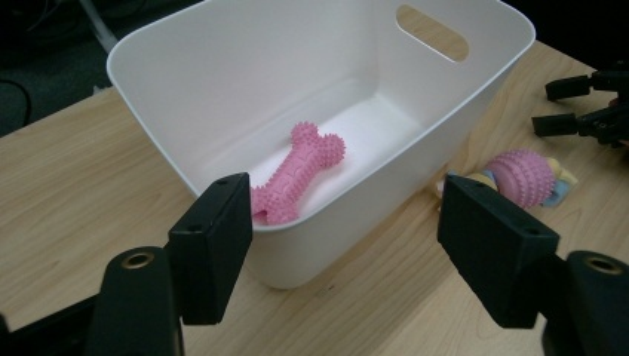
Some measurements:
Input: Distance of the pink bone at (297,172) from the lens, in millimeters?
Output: About 294 millimeters
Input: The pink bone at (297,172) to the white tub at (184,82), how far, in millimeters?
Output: About 120 millimeters
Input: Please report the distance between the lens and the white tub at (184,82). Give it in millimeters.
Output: About 259 millimeters
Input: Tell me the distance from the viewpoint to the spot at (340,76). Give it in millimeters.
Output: About 378 millimeters
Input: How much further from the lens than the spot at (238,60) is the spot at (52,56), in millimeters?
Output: About 1130 millimeters
